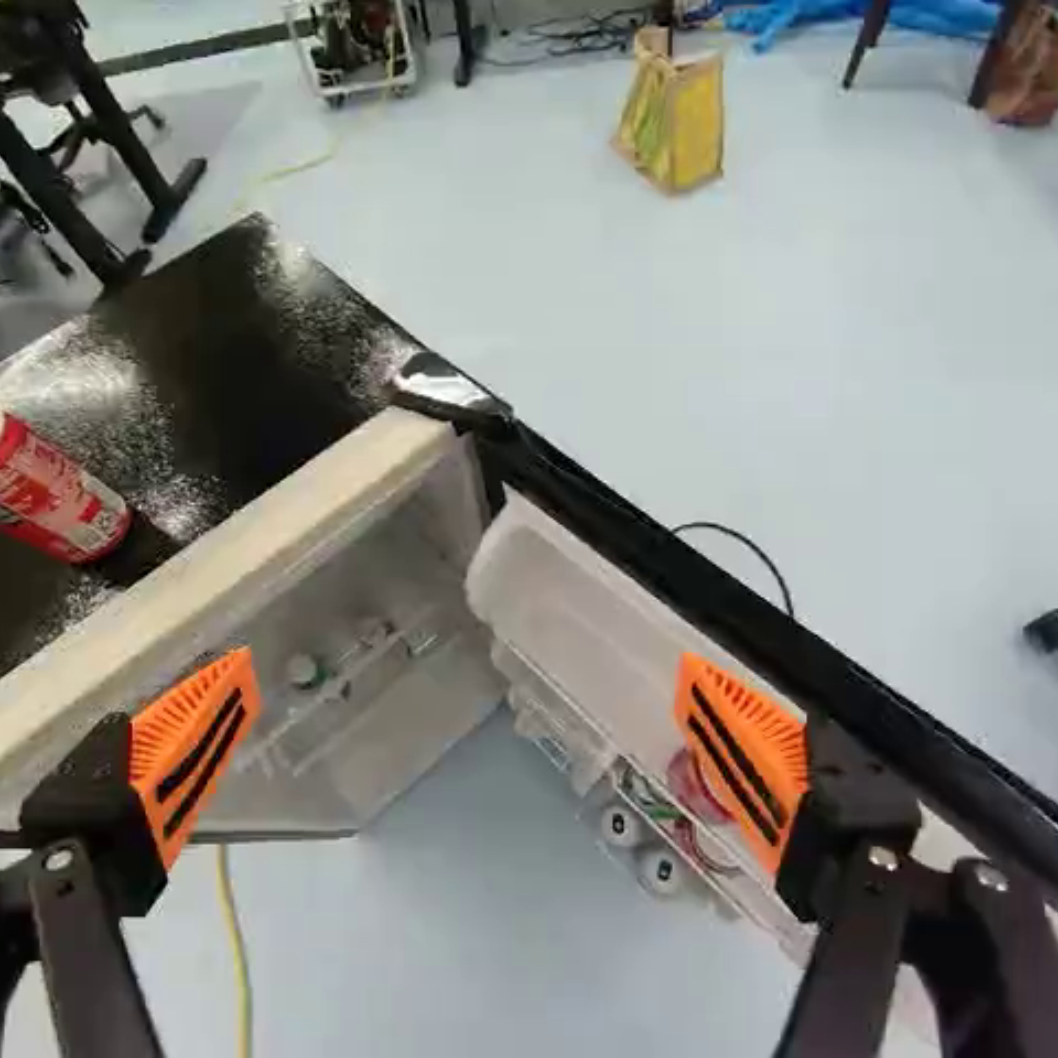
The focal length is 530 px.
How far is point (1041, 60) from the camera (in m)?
1.524
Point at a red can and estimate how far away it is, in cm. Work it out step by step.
Position in the image: (45, 488)
Edges: (0, 529), (51, 444)
Size in pixels = sqrt((51 - 0)^2 + (529 - 444)^2) = 99 px
Real size: about 6.0 cm
Depth = focal length * real size / size in pixels = 530 * 6.0 / 99 = 32.1 cm
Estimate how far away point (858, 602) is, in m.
1.052
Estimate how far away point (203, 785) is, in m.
0.144
